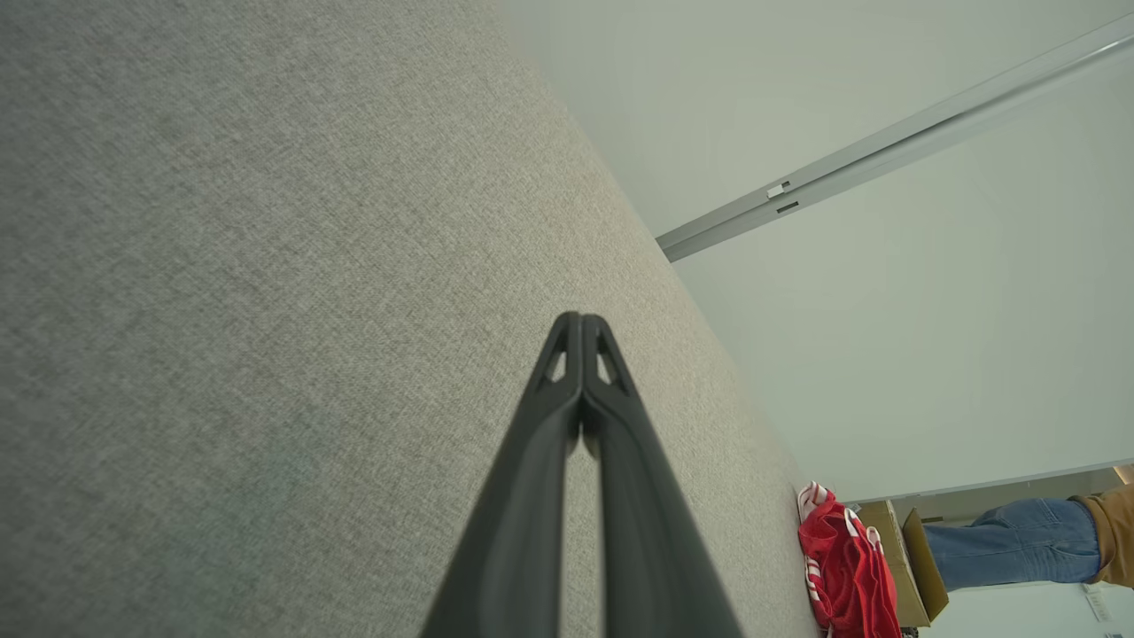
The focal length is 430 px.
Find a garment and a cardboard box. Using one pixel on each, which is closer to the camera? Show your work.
Garment: at (846, 566), depth ≈ 41.1 cm
Cardboard box: at (903, 549), depth ≈ 103.4 cm
Depths: 41.1 < 103.4
Answer: garment
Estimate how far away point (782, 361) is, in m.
0.844
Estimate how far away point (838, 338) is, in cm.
78.4
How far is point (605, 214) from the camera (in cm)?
33.6
